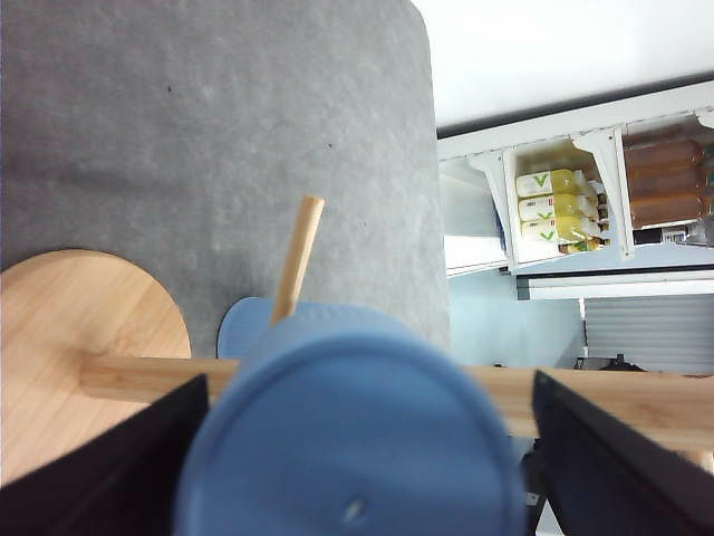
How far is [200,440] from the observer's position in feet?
0.273

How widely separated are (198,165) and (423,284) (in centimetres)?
47.6

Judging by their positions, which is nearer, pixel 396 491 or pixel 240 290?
pixel 396 491

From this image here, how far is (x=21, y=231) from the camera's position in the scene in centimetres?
28.5

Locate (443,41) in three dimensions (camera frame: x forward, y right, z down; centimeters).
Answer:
(103.3, 14.6, -45.7)

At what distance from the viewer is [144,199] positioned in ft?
1.177

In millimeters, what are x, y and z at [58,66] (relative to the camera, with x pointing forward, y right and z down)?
(310, -191, -123)

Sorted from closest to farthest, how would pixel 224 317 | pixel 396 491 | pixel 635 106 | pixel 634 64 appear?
pixel 396 491 < pixel 224 317 < pixel 634 64 < pixel 635 106

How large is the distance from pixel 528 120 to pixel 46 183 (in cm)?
141.5

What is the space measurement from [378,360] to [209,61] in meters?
0.409

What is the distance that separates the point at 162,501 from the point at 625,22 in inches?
46.52

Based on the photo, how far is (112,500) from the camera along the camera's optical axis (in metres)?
0.080

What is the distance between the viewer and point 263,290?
0.464 meters

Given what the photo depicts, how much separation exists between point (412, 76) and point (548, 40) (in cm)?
40.8

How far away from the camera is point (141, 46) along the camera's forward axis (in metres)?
0.366

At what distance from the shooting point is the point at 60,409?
0.284 meters

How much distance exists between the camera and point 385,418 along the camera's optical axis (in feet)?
0.283

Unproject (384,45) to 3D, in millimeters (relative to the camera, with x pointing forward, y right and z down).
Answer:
(742, 19, -323)

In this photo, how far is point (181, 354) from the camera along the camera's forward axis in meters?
0.360

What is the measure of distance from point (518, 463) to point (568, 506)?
23mm

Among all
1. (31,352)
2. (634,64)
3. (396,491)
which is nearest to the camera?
(396,491)

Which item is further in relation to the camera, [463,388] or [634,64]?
[634,64]

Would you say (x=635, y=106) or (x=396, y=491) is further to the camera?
(x=635, y=106)
